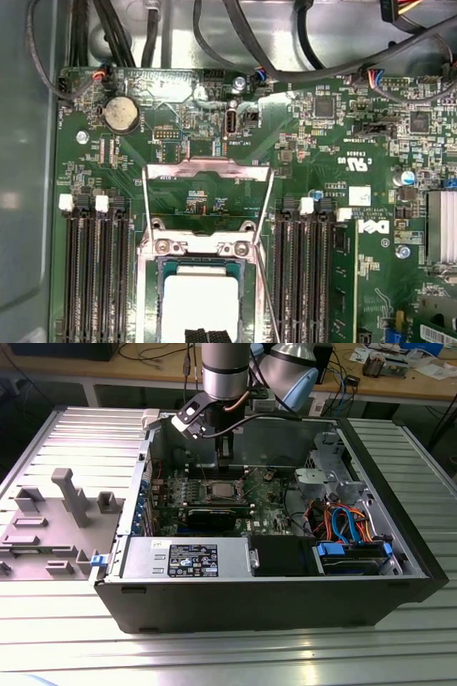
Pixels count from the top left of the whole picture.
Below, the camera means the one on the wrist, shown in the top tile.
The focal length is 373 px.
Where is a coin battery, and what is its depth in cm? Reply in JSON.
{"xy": [120, 112], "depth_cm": 22.1}
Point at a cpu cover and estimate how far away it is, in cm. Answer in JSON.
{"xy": [207, 168], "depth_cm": 21.8}
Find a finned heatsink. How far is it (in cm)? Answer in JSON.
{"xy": [455, 226], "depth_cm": 20.7}
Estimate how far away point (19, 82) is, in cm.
18.3
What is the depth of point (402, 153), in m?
0.22
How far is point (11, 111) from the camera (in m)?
0.18
